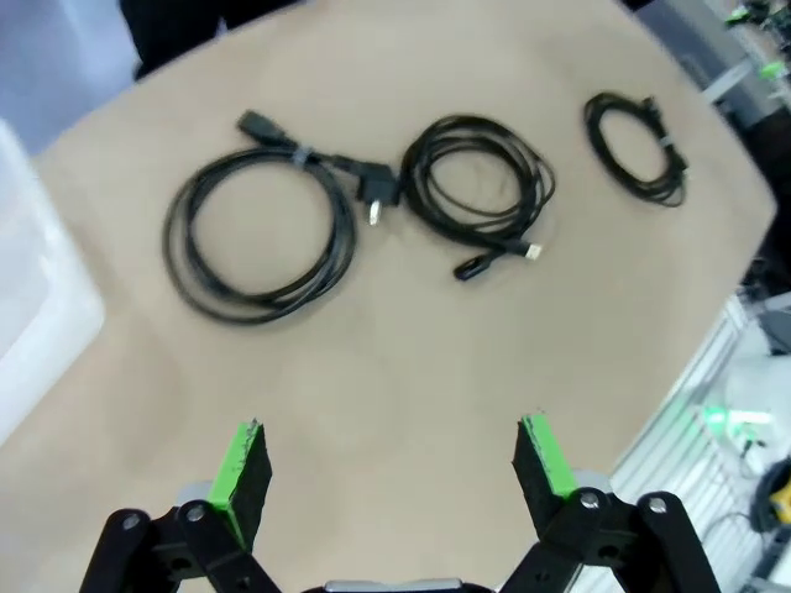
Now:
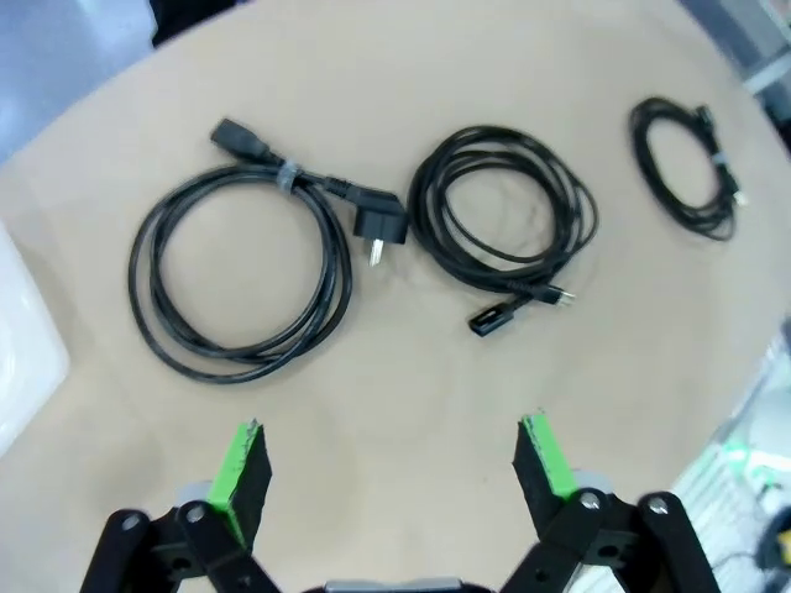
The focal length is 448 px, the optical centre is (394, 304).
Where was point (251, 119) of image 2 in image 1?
[270, 111]
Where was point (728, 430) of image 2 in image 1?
[704, 392]
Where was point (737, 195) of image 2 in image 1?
[686, 172]
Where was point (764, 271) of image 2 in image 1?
[717, 235]
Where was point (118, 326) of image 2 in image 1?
[153, 281]
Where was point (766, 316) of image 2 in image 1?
[724, 274]
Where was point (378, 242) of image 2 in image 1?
[376, 207]
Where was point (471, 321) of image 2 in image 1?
[455, 270]
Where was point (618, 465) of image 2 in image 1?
[596, 397]
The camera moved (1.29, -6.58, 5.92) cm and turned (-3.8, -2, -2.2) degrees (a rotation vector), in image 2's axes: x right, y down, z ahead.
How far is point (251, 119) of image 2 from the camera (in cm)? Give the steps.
Same point in image 1: (270, 111)
Lens distortion: too large to triangulate
Estimated depth ≈ 32.2 cm
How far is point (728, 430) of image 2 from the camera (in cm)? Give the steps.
Same point in image 1: (704, 392)
Lens distortion: too large to triangulate
Estimated depth ≈ 51.7 cm
